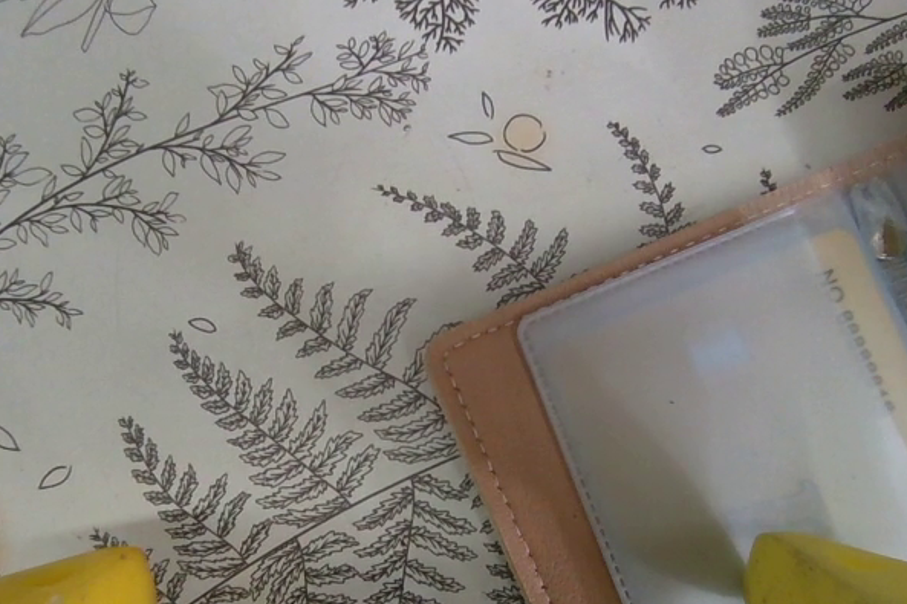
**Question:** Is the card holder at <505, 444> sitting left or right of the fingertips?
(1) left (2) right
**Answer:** 2

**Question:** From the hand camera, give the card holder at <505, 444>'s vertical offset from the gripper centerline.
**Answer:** Up by 1.2 cm

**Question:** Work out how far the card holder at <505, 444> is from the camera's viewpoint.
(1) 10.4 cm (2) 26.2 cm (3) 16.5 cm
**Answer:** 1

